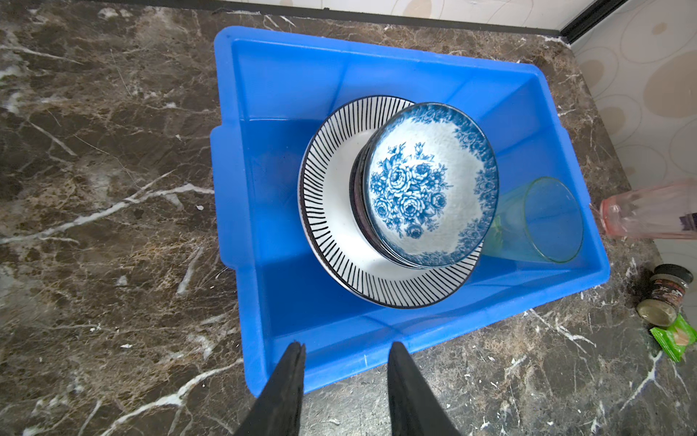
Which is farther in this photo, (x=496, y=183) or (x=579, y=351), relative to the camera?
(x=579, y=351)

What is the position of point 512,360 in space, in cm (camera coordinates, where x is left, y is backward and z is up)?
(-21.5, -31.4, -17.2)

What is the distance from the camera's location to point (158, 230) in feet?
0.739

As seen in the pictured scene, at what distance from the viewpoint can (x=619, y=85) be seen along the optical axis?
524 millimetres

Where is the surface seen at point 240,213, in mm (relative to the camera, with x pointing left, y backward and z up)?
(68, -158, 3)

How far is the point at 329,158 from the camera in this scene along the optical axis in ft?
0.812

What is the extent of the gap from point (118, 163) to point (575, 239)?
46.7 cm

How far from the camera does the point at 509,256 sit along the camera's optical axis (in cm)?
27.8

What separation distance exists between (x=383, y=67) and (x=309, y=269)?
0.657ft

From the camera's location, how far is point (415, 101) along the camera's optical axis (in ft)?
0.965

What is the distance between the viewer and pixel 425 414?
0.062m

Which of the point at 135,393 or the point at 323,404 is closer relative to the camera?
the point at 135,393

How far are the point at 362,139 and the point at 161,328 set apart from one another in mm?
252

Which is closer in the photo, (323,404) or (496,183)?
(496,183)

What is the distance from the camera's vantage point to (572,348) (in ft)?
1.146

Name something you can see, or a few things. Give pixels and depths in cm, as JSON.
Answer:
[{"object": "striped-rim plate", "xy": [331, 211], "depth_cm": 24.2}, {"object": "glossy blue floral bowl", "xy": [415, 189], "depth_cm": 23.3}]

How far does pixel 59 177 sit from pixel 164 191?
79 mm

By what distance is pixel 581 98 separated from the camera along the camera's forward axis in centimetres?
49.6
